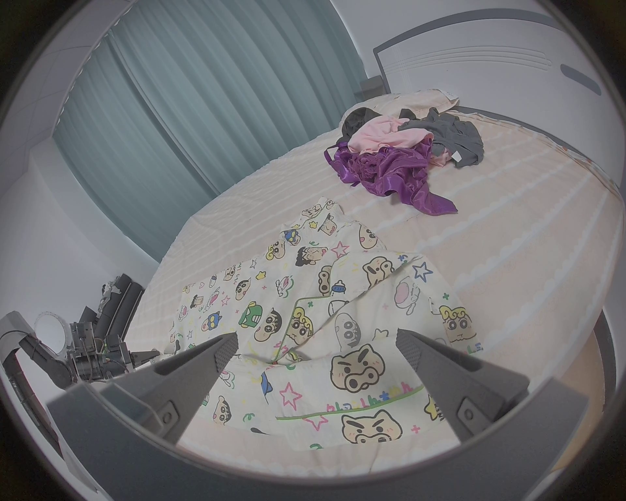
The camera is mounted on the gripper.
depth of the point at (331, 359)
Give it in inches. Round it. Just the number. -> 6
camera to the point at (254, 180) distance pls
Give it in inches. Round it. Just the number. -> 38
closest to cam between the point at (192, 177) and the point at (401, 120)? -> point at (401, 120)
How far back is the point at (414, 113) relative to the point at (404, 325), as seen by the camera? Give it in inches. Round it. Just the number. -> 14
distance camera the point at (376, 385)
Give it in inches. Round it. Just the number. -> 5
Between the point at (192, 177) and the point at (331, 359), how far is it? Give it in inches. Round it. Just the number. -> 74
